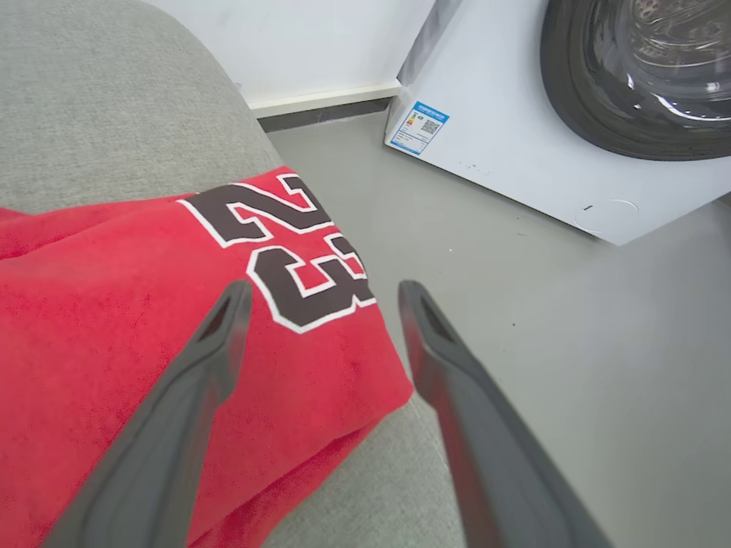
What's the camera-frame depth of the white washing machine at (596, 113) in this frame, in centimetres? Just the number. 57.7
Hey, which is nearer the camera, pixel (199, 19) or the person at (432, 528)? No person in view.
